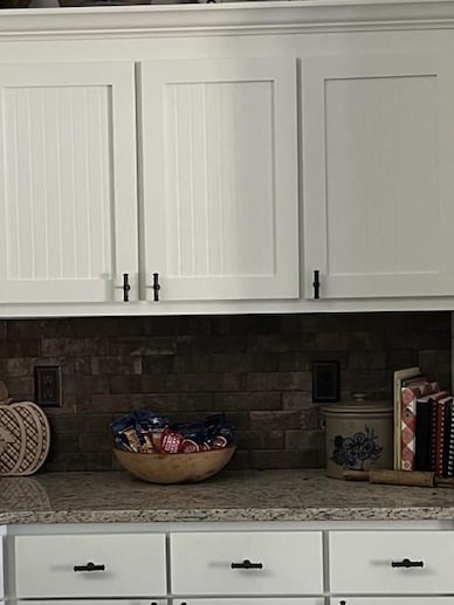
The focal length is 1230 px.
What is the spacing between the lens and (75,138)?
3207 millimetres

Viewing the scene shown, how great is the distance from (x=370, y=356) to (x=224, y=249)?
0.61 metres

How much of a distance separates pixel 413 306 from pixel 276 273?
365mm

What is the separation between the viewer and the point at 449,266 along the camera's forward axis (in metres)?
3.17

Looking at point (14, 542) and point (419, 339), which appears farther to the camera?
point (419, 339)

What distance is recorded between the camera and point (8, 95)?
321 centimetres

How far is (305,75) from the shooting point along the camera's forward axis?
3178 mm

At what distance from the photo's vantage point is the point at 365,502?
301 cm

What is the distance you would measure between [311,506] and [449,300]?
660 mm

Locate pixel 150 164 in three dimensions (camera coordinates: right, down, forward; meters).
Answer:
(-0.20, -0.36, 3.19)

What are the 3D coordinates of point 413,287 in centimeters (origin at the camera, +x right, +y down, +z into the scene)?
(48, -4, 319)

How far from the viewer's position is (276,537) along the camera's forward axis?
9.69 ft

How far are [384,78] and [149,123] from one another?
0.61 meters

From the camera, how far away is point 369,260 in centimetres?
319

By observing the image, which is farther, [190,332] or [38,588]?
[190,332]

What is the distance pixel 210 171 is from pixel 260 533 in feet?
3.07

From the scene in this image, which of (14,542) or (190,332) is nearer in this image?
(14,542)

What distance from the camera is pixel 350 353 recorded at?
3545 millimetres

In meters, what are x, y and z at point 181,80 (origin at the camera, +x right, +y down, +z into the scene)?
(-0.12, -0.57, 3.19)

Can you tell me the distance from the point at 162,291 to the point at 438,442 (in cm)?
82

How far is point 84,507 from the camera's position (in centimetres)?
301
